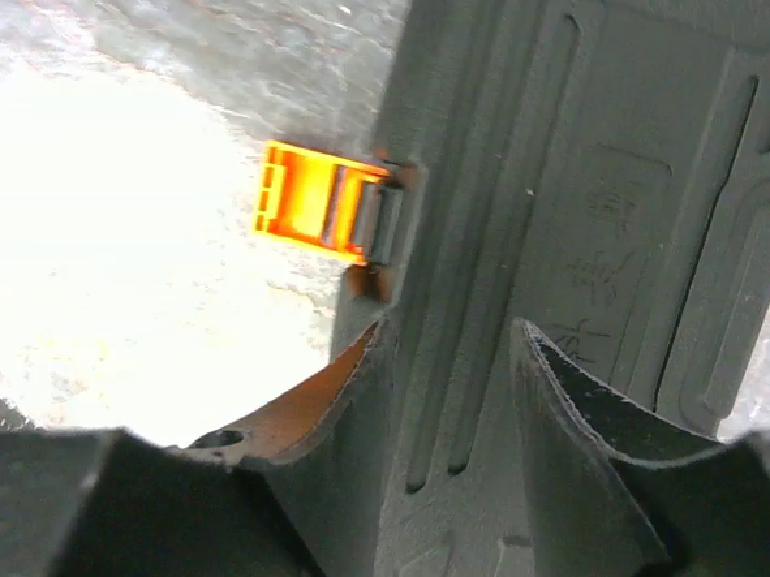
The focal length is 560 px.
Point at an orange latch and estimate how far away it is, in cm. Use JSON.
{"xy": [319, 186], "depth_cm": 21.2}
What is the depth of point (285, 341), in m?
0.230
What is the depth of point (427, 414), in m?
0.174
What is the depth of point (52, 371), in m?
0.216
